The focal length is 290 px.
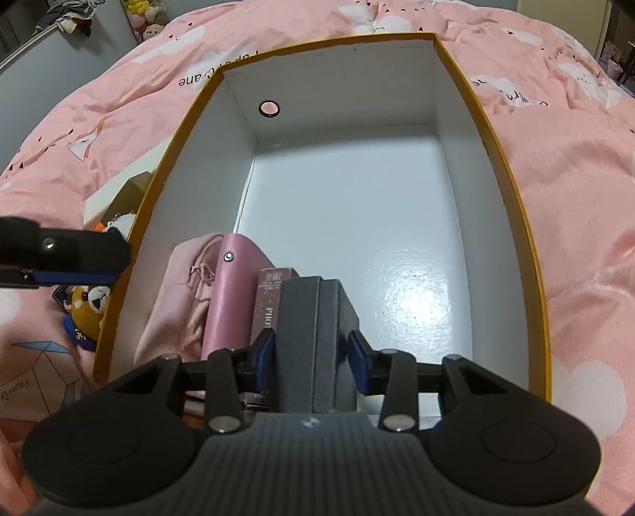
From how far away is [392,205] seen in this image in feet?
0.85

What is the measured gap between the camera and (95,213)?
0.29 m

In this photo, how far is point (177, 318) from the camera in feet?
0.53

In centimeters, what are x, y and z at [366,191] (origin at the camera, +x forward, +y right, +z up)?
(27.3, 5.0, 7.1)

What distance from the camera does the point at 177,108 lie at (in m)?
0.42

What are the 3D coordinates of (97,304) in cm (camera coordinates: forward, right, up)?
(21.2, -19.0, -3.3)

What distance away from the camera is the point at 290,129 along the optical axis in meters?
0.32

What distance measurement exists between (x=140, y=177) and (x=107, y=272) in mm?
212

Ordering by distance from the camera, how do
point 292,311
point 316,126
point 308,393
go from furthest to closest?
point 316,126 > point 292,311 > point 308,393

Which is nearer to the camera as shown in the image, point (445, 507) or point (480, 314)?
point (445, 507)

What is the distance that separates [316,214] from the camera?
274 millimetres

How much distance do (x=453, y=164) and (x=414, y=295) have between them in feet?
0.41

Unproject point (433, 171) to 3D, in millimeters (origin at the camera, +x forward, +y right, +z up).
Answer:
(265, 117, 93)

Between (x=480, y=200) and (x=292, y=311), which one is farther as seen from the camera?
(x=480, y=200)

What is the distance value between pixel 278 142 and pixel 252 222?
114 mm

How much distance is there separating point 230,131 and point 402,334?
9.77 inches

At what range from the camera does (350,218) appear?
26.4cm

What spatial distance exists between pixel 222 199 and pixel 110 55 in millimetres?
2014

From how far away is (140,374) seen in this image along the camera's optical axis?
0.07m

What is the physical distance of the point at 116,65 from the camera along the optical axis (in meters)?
0.51

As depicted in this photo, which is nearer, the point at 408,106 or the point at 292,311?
the point at 292,311

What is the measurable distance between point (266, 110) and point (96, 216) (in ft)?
0.78

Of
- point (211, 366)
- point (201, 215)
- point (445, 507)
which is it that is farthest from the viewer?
point (201, 215)
